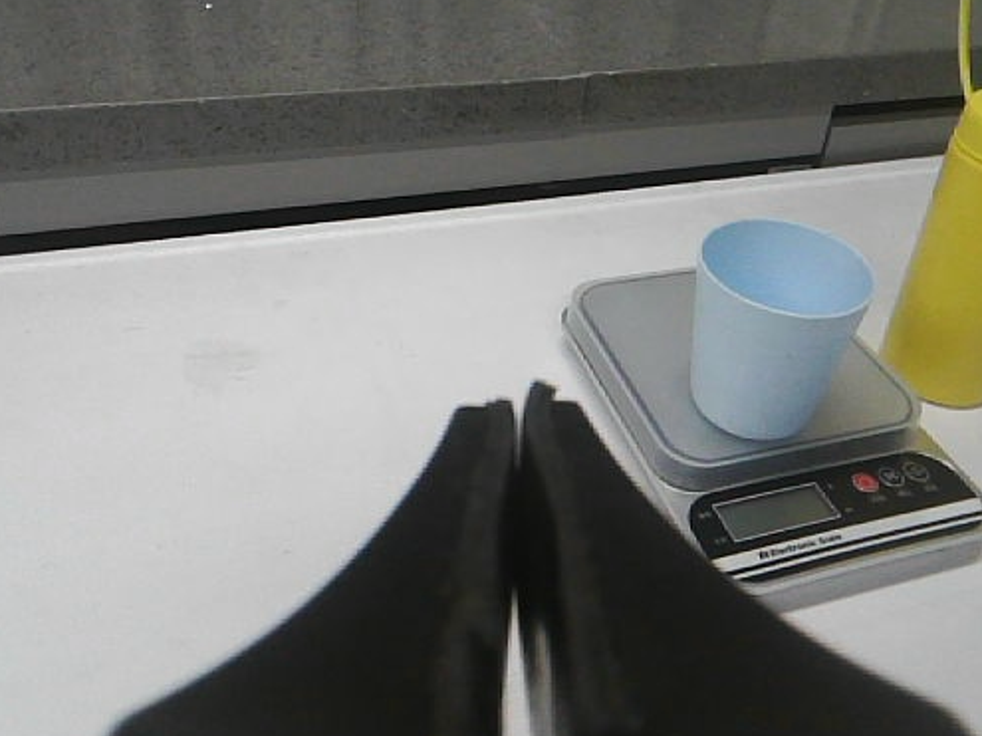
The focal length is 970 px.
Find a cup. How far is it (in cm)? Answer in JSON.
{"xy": [784, 286], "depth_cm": 46.5}
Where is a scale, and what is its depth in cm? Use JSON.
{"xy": [852, 504], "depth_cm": 44.7}
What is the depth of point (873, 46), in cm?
73.9
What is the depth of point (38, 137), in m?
0.563
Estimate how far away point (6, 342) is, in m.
0.532
